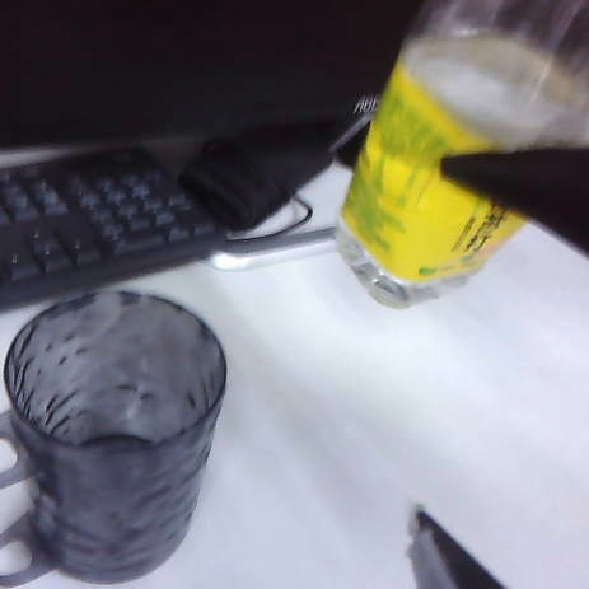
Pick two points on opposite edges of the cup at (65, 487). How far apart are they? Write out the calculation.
Physical size ~ 13.0 cm
Endpoints: (1, 585), (184, 310)
Size in the image = sqrt((184 - 1)**2 + (585 - 310)**2) = 330 px
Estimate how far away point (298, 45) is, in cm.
37.0
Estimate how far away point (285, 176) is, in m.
0.455
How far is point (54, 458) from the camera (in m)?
0.184
